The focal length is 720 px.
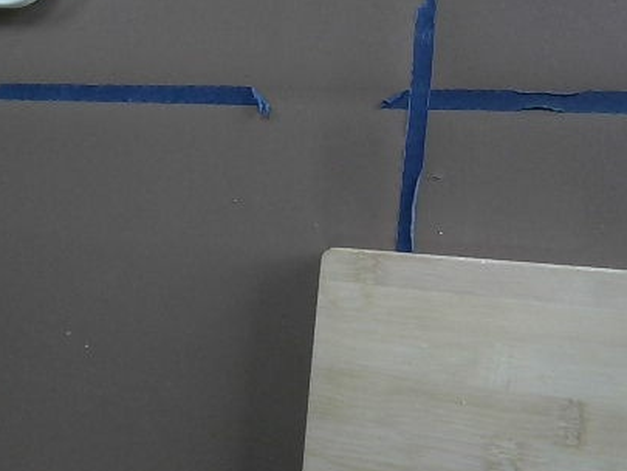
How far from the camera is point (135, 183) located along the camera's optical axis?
0.40 metres

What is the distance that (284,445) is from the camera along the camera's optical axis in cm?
35.6

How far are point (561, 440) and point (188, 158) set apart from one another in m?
0.23

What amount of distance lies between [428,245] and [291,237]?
7.0cm

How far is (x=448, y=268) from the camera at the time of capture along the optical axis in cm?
31.5

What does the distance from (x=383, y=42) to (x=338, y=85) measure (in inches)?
1.22

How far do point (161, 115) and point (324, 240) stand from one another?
0.387 feet

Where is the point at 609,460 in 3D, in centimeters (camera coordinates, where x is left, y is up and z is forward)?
(-11.9, -9.1, 28.6)

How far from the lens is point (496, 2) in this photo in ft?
1.07

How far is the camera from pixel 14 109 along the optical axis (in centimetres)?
43.3

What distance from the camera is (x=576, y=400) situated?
292 millimetres

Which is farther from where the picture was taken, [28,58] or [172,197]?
[28,58]

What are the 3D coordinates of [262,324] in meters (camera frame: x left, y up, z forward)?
(0.025, -0.044, 0.364)

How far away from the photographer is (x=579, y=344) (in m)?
0.29

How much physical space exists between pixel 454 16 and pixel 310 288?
0.15 m

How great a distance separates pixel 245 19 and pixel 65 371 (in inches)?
8.38

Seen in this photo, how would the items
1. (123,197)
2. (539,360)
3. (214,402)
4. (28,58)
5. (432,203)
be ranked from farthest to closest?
(28,58) → (123,197) → (214,402) → (432,203) → (539,360)

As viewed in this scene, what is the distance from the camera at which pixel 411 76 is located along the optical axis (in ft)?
1.12

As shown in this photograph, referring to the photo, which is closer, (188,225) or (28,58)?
(188,225)

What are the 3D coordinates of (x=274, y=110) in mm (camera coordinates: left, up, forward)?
(20, 64, 368)

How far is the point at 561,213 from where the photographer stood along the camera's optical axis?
1.017 ft

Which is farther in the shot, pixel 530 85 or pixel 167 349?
pixel 167 349

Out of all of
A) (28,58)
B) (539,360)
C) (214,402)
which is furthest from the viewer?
(28,58)
